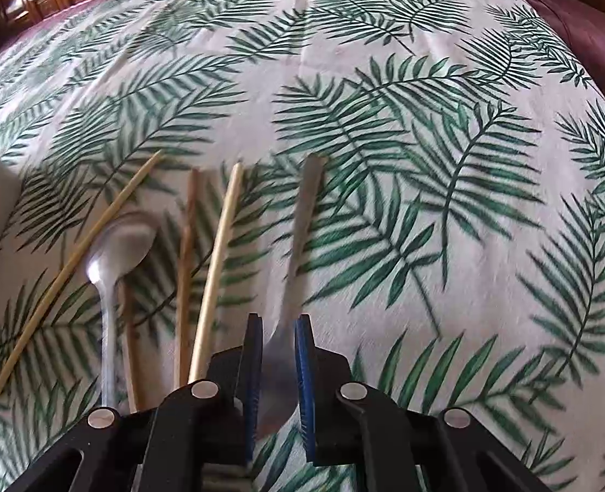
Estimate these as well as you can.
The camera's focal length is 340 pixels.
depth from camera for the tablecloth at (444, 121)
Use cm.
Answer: approx. 18.7 cm
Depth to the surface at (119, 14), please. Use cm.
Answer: approx. 35.6 cm
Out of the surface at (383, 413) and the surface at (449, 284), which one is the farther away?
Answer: the surface at (449, 284)
